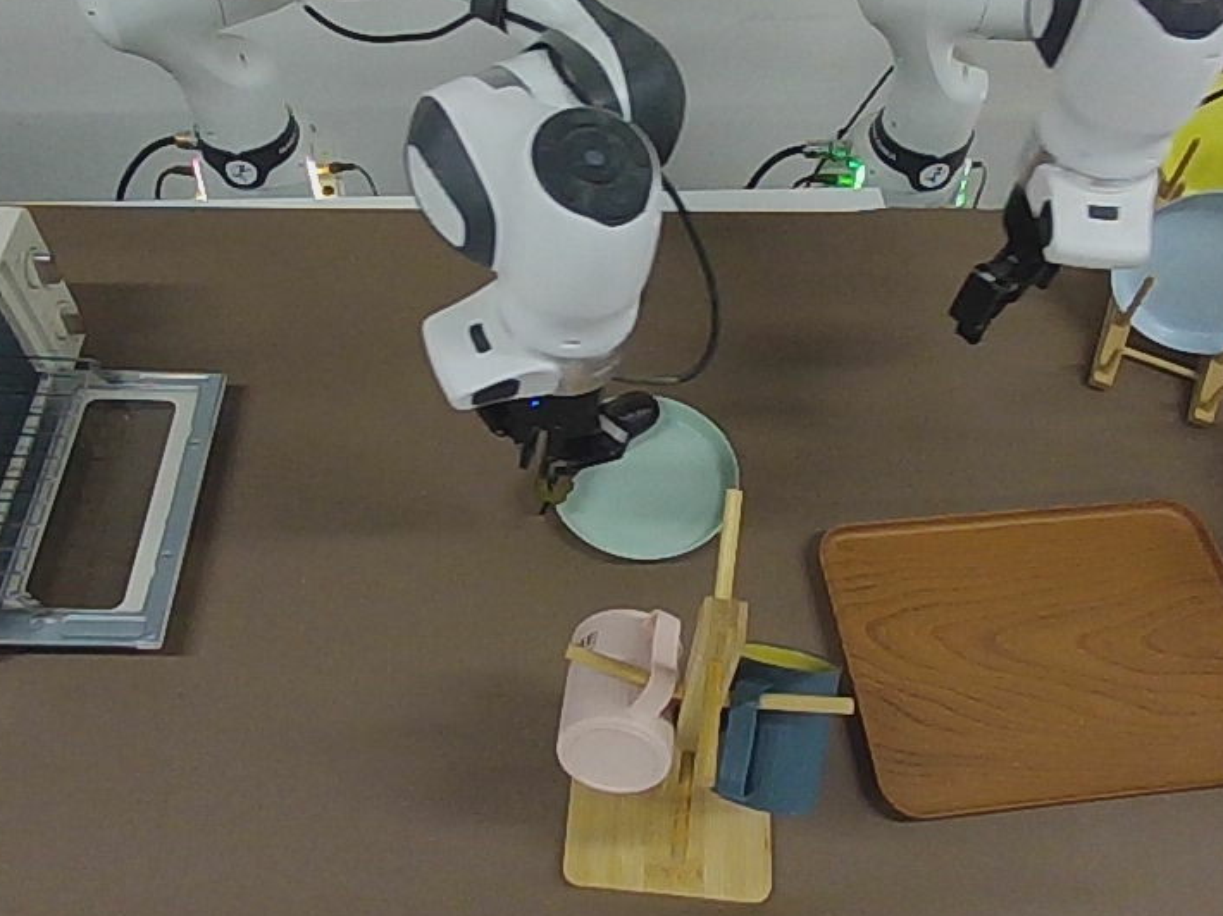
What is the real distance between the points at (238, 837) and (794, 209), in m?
0.883
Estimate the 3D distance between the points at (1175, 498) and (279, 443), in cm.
87.3
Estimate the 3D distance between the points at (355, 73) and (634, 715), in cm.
144.0
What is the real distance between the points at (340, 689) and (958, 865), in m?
0.520
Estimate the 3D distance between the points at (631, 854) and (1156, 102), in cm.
64.3
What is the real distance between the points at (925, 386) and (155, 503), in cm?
76.8
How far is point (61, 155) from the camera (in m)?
1.926
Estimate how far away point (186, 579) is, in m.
0.948
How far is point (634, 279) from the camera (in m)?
0.589
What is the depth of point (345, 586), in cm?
96.1
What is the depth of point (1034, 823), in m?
0.845
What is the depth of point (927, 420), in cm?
107.5
